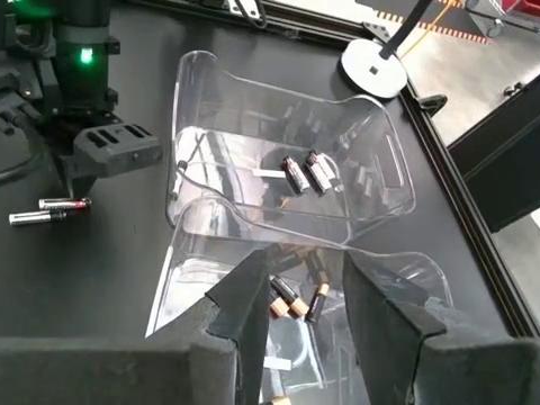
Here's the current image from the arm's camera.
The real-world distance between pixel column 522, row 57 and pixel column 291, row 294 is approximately 386 centimetres.
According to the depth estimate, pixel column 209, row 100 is 45 centimetres from the camera.
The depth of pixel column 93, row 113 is 30 centimetres.
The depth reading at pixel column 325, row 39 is 68 centimetres.
